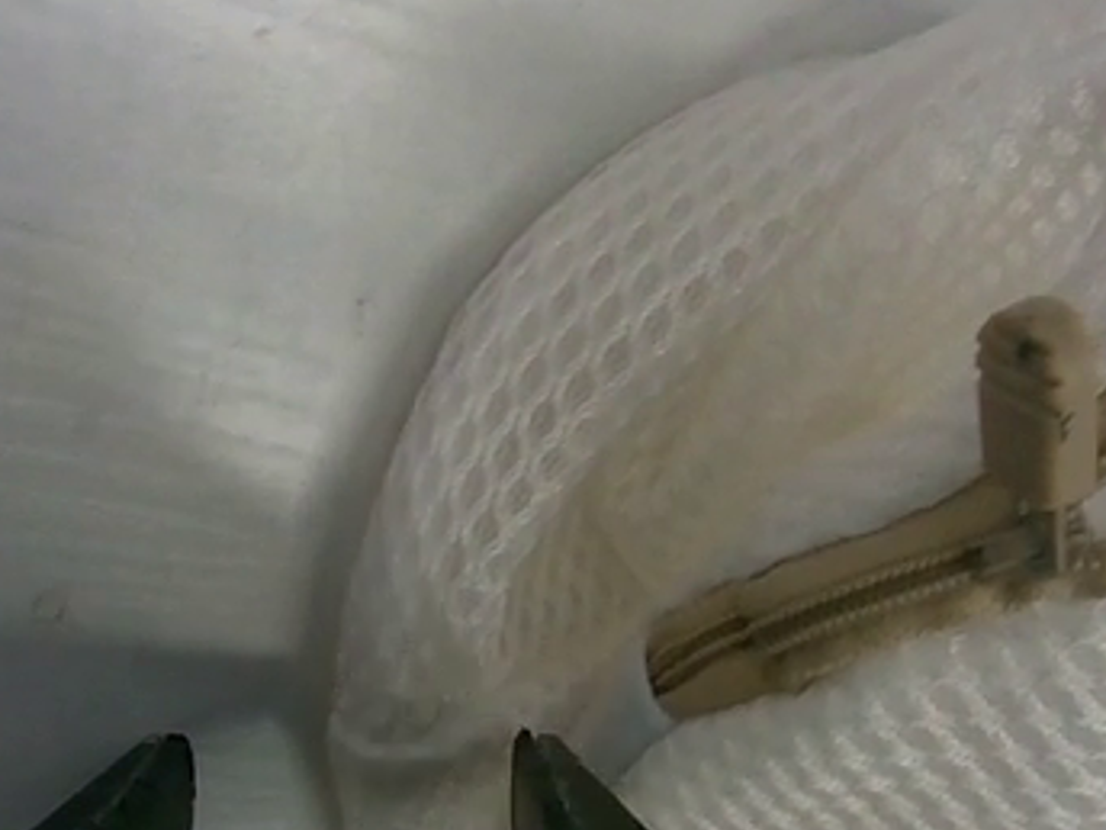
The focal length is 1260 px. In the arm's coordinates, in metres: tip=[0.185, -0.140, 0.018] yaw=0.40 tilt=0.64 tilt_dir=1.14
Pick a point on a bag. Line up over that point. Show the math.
Bag: pixel (1011, 651)
Where the gripper would land: (341, 726)
Gap right in the picture: about 0.056 m
Gap up in the picture: about 0.020 m
Picture right, in the arm's axes = (cos(yaw), sin(yaw)) = (cos(0.40), sin(0.40)) = (0.921, 0.389)
Picture up, in the arm's axes = (-sin(yaw), cos(yaw)) = (-0.389, 0.921)
Move = gap right * picture right + gap up * picture up = 0.056 * (0.921, 0.389) + 0.020 * (-0.389, 0.921) = (0.044, 0.040) m
Goal = tip + move = (0.185, -0.140) + (0.044, 0.040) = (0.229, -0.100) m
Distance to move = sqrt(0.044^2 + 0.040^2) = 0.059 m
Lined up before moving (within 0.02 m)? 0.059 >= 0.02, so no
